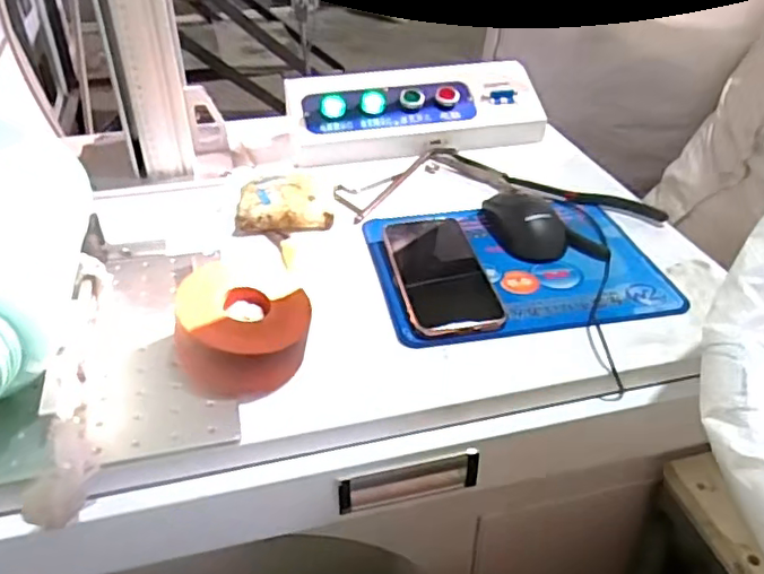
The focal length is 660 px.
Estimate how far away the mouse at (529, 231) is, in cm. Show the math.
Opposite edges: (484, 225), (565, 225)
True size across the view: about 8.0 cm
Size in the image = 565 - 484 = 81 px
Distance = focal length * true size / size in the image = 660 * 8.0 / 81 = 65.2 cm
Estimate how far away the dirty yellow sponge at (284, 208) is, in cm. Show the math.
Opposite edges: (234, 219), (334, 212)
True size across the view: about 10.6 cm
Size in the image = sqrt((334 - 234)^2 + (219 - 212)^2) = 100 px
Distance = focal length * true size / size in the image = 660 * 10.6 / 100 = 70.0 cm
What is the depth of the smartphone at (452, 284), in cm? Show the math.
Opposite edges: (422, 220), (463, 334)
True size across the view: about 11.0 cm
Size in the image = sqrt((463 - 422)^2 + (334 - 220)^2) = 121 px
Distance = focal length * true size / size in the image = 660 * 11.0 / 121 = 60.0 cm
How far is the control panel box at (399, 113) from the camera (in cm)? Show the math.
Opposite edges: (289, 123), (539, 100)
True size across the view: about 32.1 cm
Size in the image = sqrt((539 - 289)^2 + (123 - 100)^2) = 251 px
Distance = focal length * true size / size in the image = 660 * 32.1 / 251 = 84.4 cm
